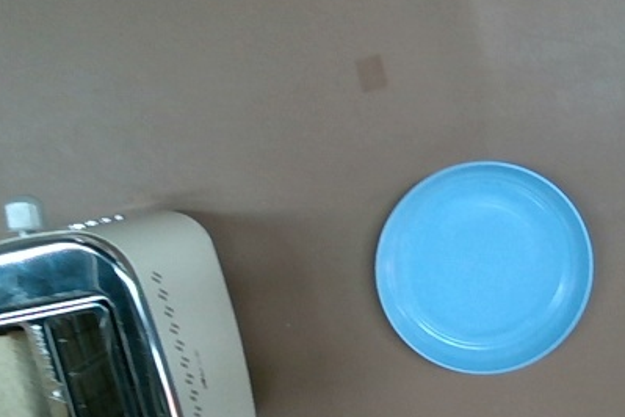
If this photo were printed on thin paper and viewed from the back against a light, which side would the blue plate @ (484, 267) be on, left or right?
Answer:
left
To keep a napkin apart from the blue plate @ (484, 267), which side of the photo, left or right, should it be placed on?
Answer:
left
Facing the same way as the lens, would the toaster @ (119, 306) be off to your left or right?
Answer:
left
